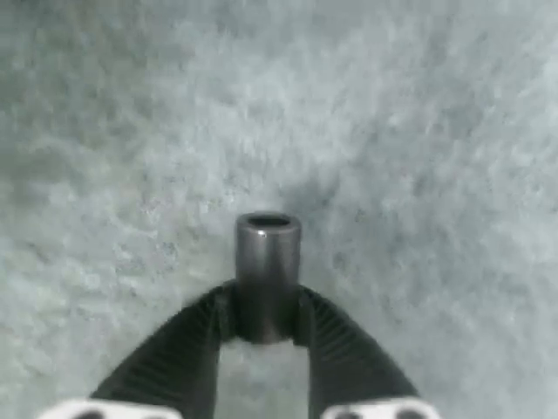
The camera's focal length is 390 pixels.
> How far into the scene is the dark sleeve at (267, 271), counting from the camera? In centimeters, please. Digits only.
11.0
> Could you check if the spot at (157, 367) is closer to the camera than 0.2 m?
Yep
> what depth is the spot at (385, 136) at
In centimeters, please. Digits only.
13.8
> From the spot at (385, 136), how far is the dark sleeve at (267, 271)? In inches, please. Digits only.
2.6
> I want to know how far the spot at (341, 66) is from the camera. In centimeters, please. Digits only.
13.3
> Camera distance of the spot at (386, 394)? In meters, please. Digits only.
0.077
